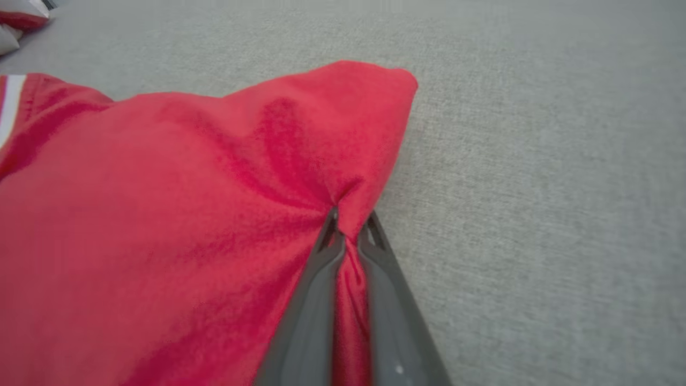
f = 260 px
Identify whichever of the surface at x=538, y=125 and the surface at x=618, y=14 lies farther from the camera. As for the surface at x=538, y=125 and the surface at x=618, y=14, the farther away is the surface at x=618, y=14.
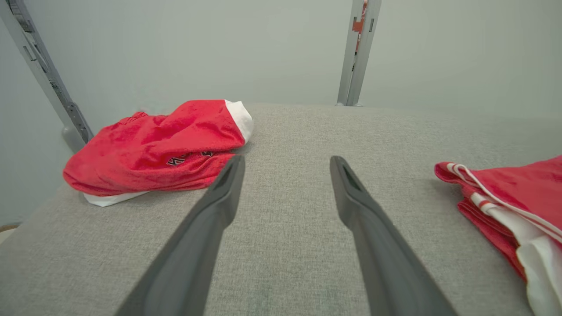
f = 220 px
Identify whichever of the surface at x=137, y=109 and the surface at x=441, y=16 lies farther from the camera. As for the surface at x=137, y=109 and the surface at x=441, y=16, the farther away is the surface at x=137, y=109.
